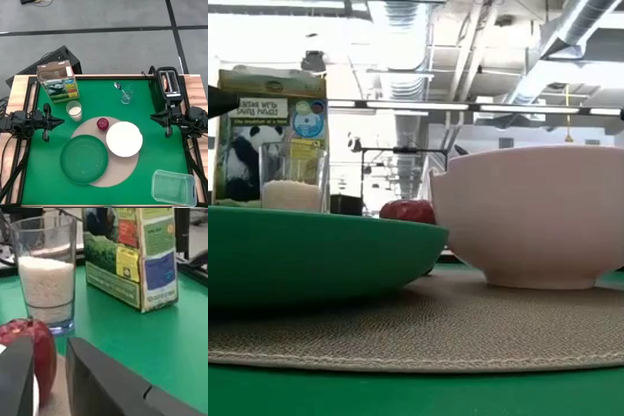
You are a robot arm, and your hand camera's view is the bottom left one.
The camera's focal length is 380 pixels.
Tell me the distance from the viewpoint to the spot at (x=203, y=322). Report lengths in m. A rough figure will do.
It's roughly 0.55 m from the lens.
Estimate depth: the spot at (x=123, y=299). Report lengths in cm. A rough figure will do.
The camera is 62 cm from the spot at (x=123, y=299).
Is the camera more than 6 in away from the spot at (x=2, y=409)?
Nope
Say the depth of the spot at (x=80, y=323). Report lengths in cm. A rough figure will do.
About 55 cm.
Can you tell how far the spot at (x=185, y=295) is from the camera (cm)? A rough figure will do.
It's roughly 64 cm from the lens.
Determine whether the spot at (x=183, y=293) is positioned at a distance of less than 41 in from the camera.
Yep
